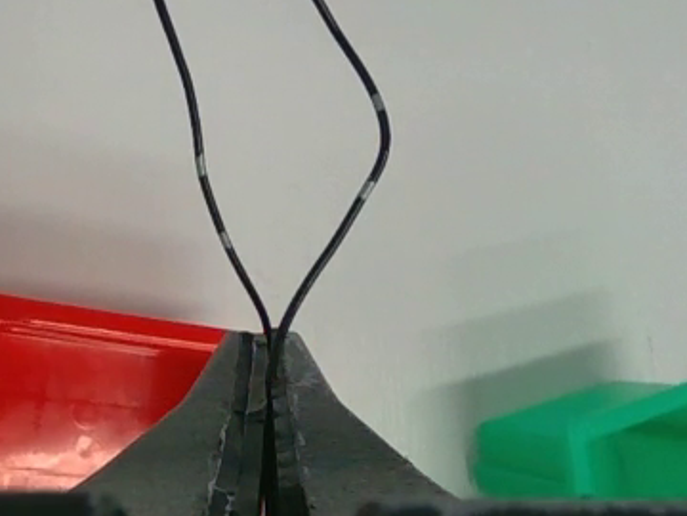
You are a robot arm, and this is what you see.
Which is the more faraway one, the surface at x=231, y=213 or the surface at x=521, y=213?
[1] the surface at x=231, y=213
[2] the surface at x=521, y=213

[2]

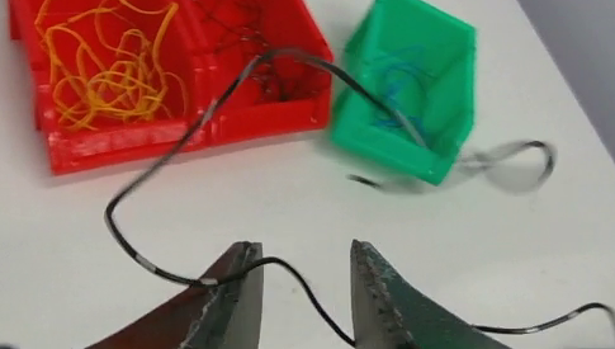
Which is the more faraway one, the surface at x=610, y=14 or the surface at x=103, y=85?
[1] the surface at x=610, y=14
[2] the surface at x=103, y=85

[1]

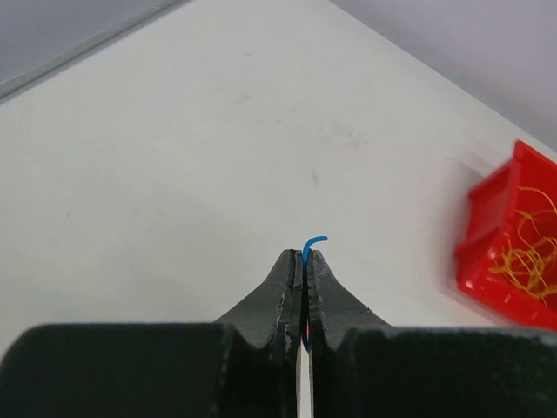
Which is the more faraway one, the surface at x=99, y=69 or the surface at x=441, y=382?
[1] the surface at x=99, y=69
[2] the surface at x=441, y=382

[1]

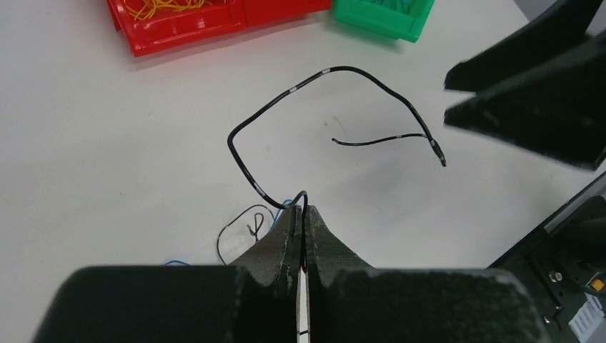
Which is the more faraway one, the surface at x=101, y=199 or the surface at x=523, y=178?
[1] the surface at x=101, y=199
[2] the surface at x=523, y=178

[2]

